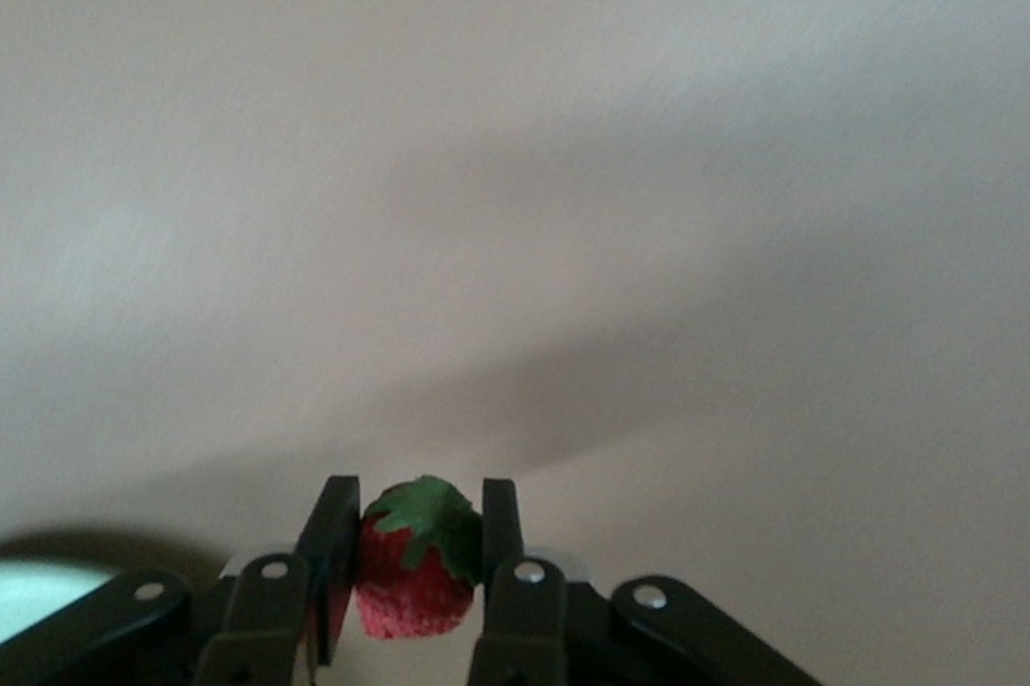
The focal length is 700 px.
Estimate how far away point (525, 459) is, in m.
0.24
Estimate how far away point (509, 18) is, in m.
0.23
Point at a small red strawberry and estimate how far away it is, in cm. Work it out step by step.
Pixel: (416, 579)
Edge pixels: (418, 477), (418, 636)
Size in pixels = 636 - 477 = 159 px
True size ≈ 3.3 cm
Distance from the camera = focal length · true size / size in pixels = 700 · 3.3 / 159 = 14.5 cm
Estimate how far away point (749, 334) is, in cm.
24.1
